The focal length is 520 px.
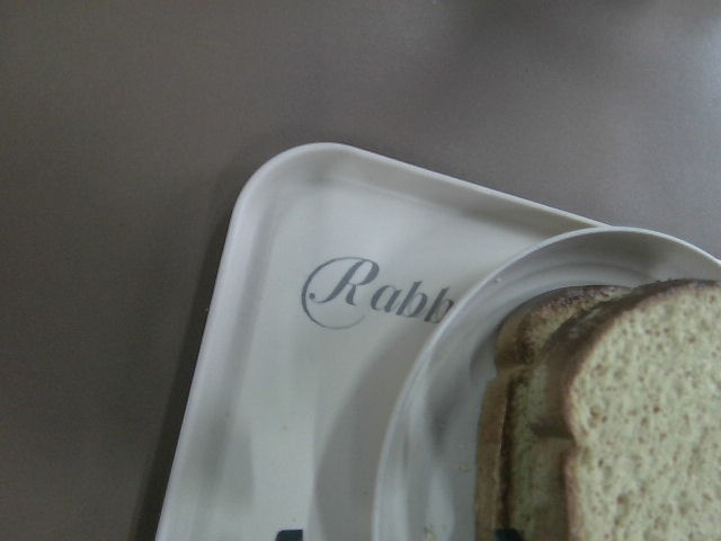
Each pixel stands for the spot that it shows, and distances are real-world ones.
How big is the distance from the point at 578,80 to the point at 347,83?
10.7cm

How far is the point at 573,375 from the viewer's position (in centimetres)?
14.8

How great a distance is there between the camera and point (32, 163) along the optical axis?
0.525ft

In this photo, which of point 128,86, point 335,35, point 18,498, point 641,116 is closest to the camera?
point 18,498

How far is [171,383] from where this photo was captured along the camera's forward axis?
16.6cm

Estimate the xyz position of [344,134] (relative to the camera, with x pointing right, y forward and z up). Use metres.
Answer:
(-0.006, 0.192, 0.051)

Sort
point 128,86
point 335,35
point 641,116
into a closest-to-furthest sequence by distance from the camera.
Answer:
point 128,86, point 335,35, point 641,116

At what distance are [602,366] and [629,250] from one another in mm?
73

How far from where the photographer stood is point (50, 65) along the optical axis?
0.164 meters

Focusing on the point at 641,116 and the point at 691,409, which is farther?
the point at 641,116

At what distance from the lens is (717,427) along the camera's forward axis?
0.521 ft

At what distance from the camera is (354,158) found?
0.185m

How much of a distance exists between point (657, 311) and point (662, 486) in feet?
0.166

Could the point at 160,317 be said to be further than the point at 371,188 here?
No

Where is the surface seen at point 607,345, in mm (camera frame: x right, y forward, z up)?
(72, 152, -21)

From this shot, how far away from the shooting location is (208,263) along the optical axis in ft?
0.568

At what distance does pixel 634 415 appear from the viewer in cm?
15.2

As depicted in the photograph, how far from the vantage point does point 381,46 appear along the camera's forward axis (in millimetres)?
201

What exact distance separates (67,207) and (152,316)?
1.66 inches

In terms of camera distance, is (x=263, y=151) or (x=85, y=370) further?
(x=263, y=151)

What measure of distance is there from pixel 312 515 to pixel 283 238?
93 mm

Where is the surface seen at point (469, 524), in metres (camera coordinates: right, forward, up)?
(0.037, 0.177, -0.085)

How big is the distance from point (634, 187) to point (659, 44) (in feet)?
0.242
